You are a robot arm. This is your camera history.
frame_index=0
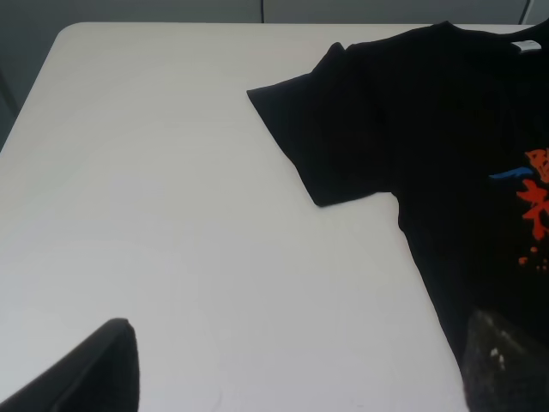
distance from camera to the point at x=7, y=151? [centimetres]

about 53.5cm

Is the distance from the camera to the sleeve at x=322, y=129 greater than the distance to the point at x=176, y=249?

yes

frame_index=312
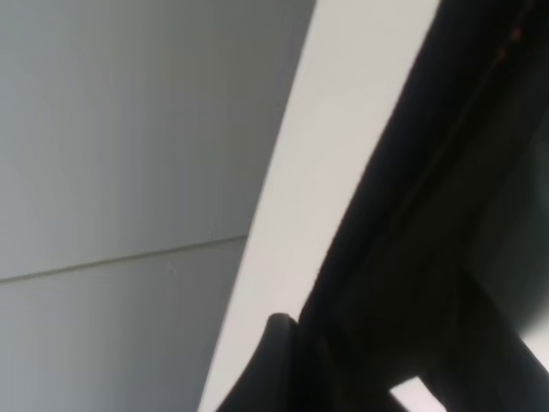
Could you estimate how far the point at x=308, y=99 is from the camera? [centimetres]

about 41.4cm

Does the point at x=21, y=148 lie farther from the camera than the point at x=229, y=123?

no

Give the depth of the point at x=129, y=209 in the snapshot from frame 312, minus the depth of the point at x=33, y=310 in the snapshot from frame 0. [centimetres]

13.6cm

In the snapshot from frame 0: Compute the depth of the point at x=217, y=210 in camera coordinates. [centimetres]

about 49.6cm

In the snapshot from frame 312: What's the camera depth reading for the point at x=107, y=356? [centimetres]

about 64.5cm

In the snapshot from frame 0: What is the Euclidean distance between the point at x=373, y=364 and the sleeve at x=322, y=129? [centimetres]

about 25.9cm

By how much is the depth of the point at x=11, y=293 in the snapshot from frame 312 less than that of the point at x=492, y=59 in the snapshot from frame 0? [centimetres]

10.7cm

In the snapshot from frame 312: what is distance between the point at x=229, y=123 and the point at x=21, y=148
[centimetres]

about 20.9cm

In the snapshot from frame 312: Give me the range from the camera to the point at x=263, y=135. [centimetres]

about 61.7cm

